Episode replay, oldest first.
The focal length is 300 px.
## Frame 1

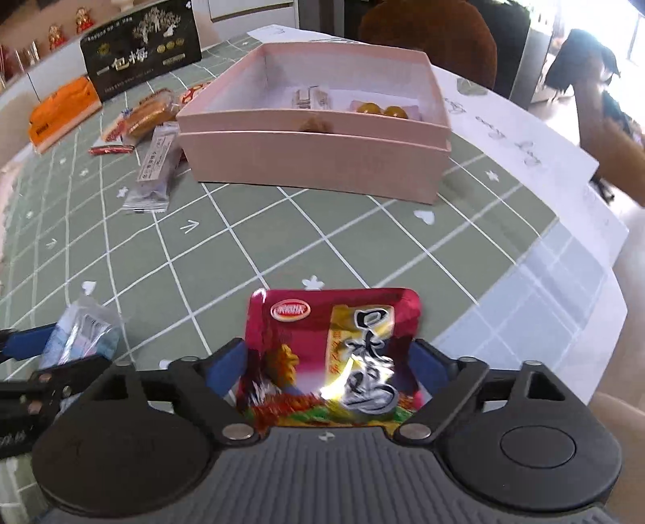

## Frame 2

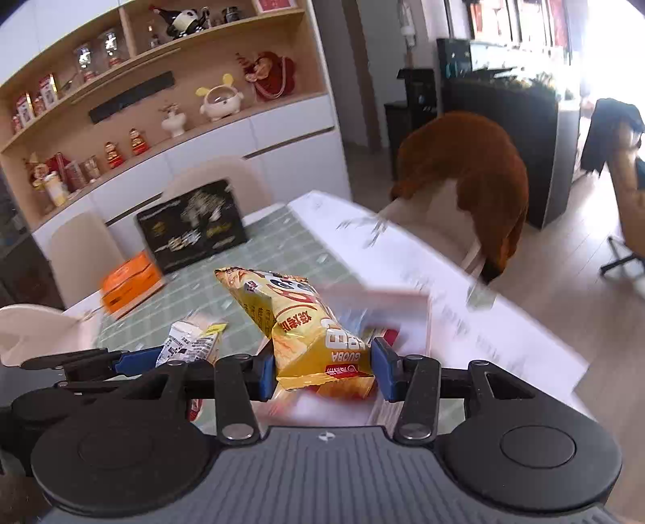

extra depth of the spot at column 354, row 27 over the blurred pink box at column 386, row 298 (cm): 196.4
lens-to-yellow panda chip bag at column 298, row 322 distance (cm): 12.6
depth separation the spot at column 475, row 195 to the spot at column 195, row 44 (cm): 23.2
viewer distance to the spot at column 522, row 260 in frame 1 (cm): 19.1
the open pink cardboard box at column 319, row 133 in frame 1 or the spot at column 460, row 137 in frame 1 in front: open pink cardboard box at column 319, row 133 in frame 1
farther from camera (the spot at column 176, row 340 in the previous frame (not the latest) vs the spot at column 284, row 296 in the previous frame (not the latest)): spot at column 176, row 340 in the previous frame (not the latest)
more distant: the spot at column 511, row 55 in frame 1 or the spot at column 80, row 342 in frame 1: spot at column 511, row 55 in frame 1
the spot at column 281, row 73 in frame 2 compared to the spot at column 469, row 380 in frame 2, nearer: spot at column 469, row 380 in frame 2
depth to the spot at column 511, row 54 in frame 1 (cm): 120.2
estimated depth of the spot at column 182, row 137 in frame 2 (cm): 122.8
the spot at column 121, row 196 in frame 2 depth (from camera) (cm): 113.2
